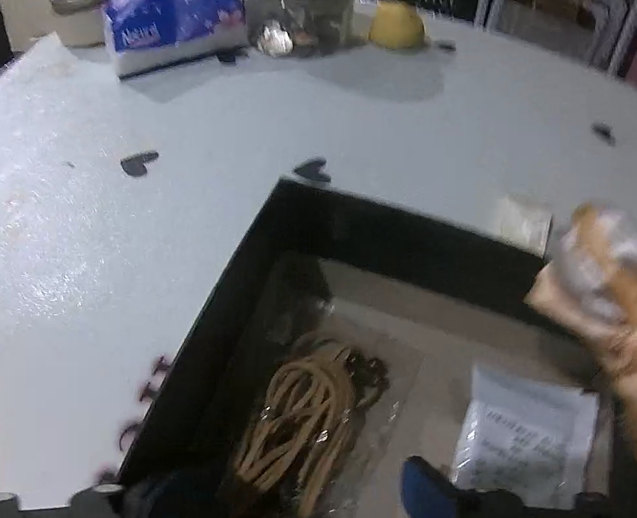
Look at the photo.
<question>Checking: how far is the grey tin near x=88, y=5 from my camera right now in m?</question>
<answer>0.395</answer>
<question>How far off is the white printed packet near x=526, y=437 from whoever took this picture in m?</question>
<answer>0.190</answer>
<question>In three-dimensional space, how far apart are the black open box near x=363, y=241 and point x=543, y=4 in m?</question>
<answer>1.405</answer>
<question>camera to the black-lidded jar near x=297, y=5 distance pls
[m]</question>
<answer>0.369</answer>
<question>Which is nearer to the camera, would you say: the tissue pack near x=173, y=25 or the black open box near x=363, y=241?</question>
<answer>black open box</answer>
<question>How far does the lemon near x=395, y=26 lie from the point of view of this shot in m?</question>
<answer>0.414</answer>
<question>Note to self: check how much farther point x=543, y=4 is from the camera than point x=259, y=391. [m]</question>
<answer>0.994</answer>
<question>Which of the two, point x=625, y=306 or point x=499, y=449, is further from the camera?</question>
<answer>point x=499, y=449</answer>
